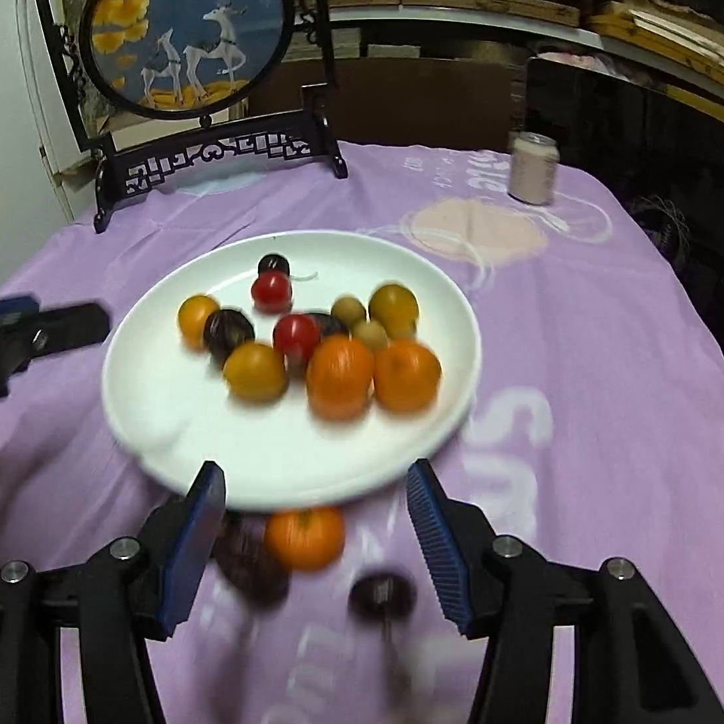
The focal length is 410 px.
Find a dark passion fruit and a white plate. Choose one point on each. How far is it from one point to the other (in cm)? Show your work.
Dark passion fruit: pixel (227, 330), depth ≈ 26.5 cm
White plate: pixel (272, 451), depth ≈ 23.3 cm
Difference across the image ≈ 8.1 cm
Depth difference = 26.5 − 23.3 = 3.2 cm
Distance = √(difference across the image² + depth difference²) = √(8.1² + 3.2²) = 8.7 cm
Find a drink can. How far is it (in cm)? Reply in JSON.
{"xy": [534, 168], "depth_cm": 42.2}
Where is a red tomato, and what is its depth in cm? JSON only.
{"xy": [296, 333], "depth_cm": 23.8}
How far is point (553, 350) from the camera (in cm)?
27.0
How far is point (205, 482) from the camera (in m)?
0.105
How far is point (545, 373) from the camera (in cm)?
25.7
